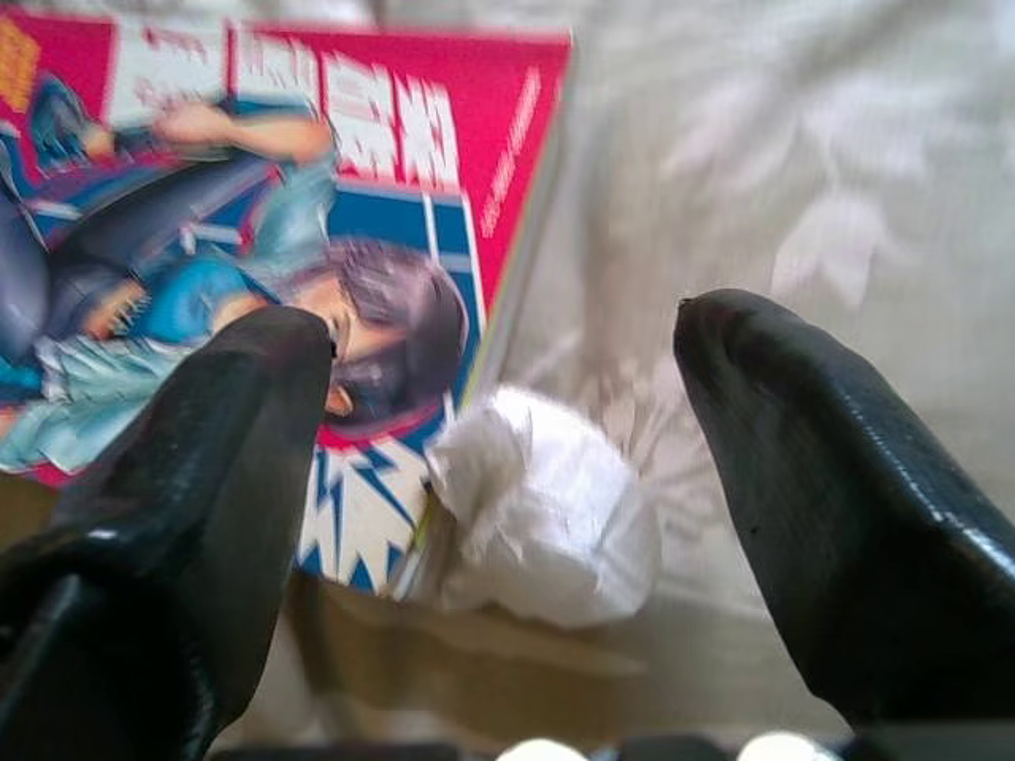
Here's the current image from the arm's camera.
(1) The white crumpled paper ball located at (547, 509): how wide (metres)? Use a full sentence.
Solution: The breadth of the white crumpled paper ball located at (547, 509) is about 0.046m.
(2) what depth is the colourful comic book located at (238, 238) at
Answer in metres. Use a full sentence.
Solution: From the viewpoint of this photo, the colourful comic book located at (238, 238) is 0.174m away.
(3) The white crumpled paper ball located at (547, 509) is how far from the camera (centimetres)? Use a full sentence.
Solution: From the lens, the white crumpled paper ball located at (547, 509) is about 12.0cm away.
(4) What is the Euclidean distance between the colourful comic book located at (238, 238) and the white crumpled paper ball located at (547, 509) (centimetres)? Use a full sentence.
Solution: As the crow flies, the colourful comic book located at (238, 238) to the white crumpled paper ball located at (547, 509) is 11.6cm.
